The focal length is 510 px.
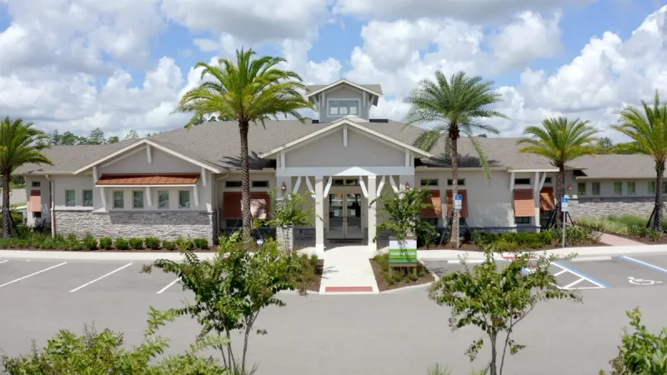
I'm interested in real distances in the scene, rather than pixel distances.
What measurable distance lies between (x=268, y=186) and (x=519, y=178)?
12.1 meters

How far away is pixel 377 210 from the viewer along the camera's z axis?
70.1 feet

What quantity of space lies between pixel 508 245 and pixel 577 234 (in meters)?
4.22

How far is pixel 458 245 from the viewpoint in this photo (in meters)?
22.5

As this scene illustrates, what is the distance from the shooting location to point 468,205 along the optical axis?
24672mm

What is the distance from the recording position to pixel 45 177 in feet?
92.4

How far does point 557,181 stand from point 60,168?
25.1 m

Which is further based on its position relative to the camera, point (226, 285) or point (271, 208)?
point (271, 208)

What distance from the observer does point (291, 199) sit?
18.5 metres

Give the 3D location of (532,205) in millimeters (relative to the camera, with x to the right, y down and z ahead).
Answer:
(9359, 844, 24141)

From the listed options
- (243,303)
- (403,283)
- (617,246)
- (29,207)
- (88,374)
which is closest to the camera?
(88,374)

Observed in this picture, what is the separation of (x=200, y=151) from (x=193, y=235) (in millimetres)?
4828

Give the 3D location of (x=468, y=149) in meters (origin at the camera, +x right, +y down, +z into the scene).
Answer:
(6.98, -1.97, 26.58)

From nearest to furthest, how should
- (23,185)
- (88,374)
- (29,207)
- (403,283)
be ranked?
(88,374), (403,283), (29,207), (23,185)

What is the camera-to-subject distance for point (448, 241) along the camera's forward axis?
77.9 ft

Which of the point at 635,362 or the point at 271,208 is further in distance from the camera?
the point at 271,208

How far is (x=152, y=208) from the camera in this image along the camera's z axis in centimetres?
2372

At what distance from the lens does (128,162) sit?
2389 cm

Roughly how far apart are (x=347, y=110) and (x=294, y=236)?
8942 mm

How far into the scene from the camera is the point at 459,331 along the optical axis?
1136 cm

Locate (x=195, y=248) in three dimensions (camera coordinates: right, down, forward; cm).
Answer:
(-612, 272, 2277)

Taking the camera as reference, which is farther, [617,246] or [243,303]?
[617,246]

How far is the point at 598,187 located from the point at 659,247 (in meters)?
9.20
